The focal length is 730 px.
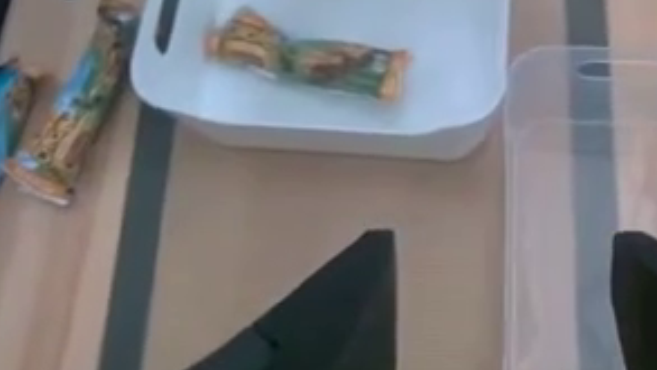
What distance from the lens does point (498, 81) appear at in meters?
0.362

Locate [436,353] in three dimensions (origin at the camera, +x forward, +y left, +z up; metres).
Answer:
(0.411, -0.061, -0.094)

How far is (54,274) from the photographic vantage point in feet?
1.530

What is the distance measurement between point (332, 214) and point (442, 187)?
0.068 metres

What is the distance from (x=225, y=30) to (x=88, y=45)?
0.297 ft

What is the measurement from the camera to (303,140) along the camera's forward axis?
1.407ft

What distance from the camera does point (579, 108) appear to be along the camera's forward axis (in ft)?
1.418

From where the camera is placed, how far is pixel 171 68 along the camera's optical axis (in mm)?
434

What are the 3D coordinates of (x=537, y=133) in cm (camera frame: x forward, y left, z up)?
(43.3, -12.8, 3.1)

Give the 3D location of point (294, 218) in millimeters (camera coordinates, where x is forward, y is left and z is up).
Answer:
(448, 18, -20)

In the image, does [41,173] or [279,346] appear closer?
[279,346]

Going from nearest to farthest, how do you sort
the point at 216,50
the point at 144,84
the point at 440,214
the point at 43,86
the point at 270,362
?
the point at 270,362
the point at 144,84
the point at 440,214
the point at 216,50
the point at 43,86

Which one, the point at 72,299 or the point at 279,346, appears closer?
the point at 279,346

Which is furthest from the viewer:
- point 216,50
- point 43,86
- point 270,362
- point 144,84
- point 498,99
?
point 43,86

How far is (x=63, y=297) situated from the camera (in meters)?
0.462

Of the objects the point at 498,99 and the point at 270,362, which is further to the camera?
the point at 498,99

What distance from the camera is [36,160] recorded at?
0.467m

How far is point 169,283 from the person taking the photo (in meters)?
0.451

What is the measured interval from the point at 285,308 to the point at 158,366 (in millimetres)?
381

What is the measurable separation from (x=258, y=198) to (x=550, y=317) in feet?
0.611

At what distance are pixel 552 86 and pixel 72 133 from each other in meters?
0.294

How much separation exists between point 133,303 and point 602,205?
0.920 ft

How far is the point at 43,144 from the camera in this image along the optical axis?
46.9 cm
